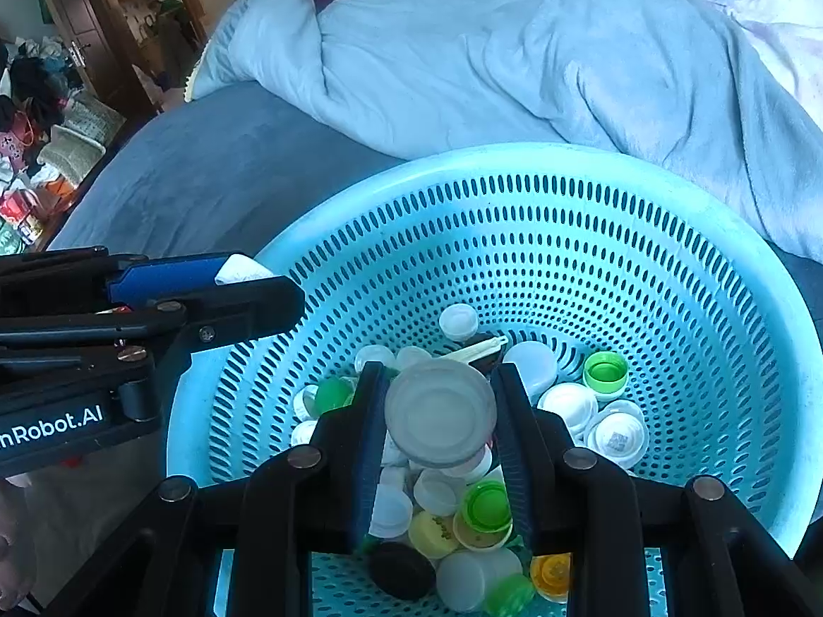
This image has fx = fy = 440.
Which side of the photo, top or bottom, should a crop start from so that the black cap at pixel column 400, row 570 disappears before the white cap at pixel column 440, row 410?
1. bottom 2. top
1
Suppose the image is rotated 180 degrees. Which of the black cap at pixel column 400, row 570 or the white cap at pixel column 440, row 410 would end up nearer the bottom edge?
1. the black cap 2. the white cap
2
